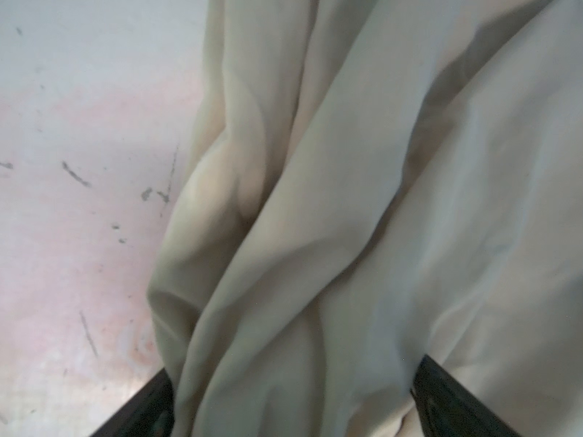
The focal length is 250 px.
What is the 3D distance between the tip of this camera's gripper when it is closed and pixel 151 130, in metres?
0.099

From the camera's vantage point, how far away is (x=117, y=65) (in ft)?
0.290

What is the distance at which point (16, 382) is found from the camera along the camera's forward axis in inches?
3.37

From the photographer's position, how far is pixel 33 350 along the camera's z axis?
0.086 m

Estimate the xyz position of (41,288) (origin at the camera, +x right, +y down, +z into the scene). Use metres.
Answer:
(-0.086, 0.023, 0.086)

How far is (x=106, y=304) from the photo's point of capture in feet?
0.304

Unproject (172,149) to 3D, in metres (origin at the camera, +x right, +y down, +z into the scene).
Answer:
(-0.045, -0.025, 0.096)

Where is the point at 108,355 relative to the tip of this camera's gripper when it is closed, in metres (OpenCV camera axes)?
(-0.071, -0.004, 0.002)

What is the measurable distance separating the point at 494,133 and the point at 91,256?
157 mm

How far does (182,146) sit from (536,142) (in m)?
0.141

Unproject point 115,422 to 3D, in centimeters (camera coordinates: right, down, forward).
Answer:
(-4.6, 5.0, 6.4)

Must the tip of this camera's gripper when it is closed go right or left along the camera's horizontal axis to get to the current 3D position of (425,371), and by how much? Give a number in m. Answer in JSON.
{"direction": "right", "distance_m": 0.045}

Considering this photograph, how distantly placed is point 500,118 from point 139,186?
14.0 centimetres

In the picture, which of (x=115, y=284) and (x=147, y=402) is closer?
(x=147, y=402)

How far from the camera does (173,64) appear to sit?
0.094 metres

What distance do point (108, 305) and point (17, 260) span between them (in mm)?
30

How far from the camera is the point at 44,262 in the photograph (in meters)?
0.086

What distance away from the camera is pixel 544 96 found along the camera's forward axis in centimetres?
9.9

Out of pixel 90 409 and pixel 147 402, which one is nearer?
pixel 147 402

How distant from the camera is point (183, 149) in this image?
97 millimetres

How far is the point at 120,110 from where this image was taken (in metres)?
0.090

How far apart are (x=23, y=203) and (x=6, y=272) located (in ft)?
0.073

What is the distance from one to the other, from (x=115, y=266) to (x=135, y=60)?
70 millimetres
